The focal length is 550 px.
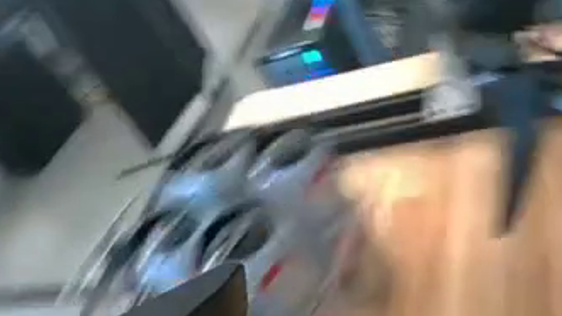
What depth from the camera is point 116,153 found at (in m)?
3.260

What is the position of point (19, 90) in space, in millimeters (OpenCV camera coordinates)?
(-1488, -379, 3486)

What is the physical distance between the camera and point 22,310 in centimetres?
247.9

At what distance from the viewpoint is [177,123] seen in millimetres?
3025

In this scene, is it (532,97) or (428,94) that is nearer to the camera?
(532,97)

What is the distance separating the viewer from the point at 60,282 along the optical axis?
2.499 m

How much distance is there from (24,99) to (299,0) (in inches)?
82.69

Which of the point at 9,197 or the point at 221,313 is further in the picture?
the point at 9,197

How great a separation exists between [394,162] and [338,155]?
0.081 metres

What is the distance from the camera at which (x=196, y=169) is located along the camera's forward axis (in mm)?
437

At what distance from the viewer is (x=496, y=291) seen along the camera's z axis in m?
0.408

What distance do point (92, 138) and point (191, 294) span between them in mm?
3648

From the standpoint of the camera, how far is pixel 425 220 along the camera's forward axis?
50.5 cm

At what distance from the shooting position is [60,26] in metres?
2.602

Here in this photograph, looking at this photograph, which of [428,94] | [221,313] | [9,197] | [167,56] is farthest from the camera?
[9,197]

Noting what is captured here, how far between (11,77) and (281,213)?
3483 mm

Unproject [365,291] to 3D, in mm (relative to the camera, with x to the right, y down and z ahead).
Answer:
(71, 111, 448)

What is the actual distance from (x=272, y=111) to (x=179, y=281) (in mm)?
449

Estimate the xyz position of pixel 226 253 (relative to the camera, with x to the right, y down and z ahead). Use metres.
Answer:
(-0.032, 0.059, 0.343)

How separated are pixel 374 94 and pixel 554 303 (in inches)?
14.94

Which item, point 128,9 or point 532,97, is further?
point 128,9

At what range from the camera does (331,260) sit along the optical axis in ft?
1.316

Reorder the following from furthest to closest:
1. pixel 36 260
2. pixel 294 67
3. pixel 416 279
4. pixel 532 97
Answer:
pixel 36 260 → pixel 294 67 → pixel 416 279 → pixel 532 97
